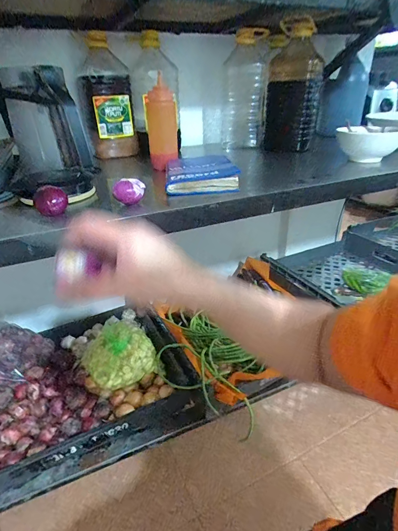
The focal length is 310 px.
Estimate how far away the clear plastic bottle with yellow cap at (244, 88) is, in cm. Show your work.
Edges: (247, 27), (241, 148)
Actual size ≈ 40.9 cm
Size in the image = √((247 - 241)² + (148 - 27)²) = 121 px
Depth = focal length · actual size / size in the image = 310 · 40.9 / 121 = 104.8 cm
